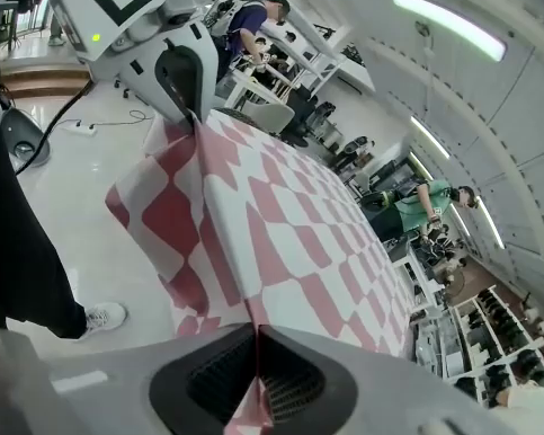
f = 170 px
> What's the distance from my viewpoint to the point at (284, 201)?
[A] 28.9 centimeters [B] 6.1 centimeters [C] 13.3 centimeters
A
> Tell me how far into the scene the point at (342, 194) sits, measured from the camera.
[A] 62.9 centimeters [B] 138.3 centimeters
A
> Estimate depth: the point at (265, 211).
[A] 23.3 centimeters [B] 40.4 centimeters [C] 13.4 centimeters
A
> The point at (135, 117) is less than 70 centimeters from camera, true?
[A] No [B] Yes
A
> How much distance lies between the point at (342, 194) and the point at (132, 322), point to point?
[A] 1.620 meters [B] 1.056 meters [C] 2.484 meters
B
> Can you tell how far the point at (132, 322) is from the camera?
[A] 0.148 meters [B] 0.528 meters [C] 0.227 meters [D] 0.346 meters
B
